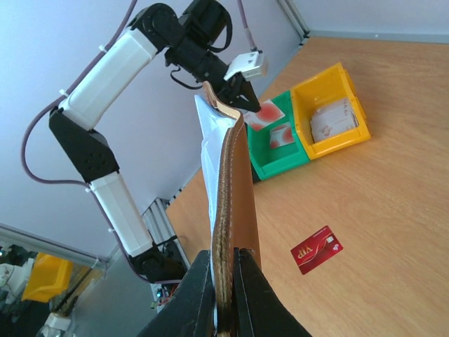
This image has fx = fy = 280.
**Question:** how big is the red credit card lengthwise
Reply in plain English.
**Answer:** close to 83mm

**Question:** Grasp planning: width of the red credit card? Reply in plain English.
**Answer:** I'd put it at 48mm.

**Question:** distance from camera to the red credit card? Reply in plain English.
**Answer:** Roughly 487mm from the viewpoint.

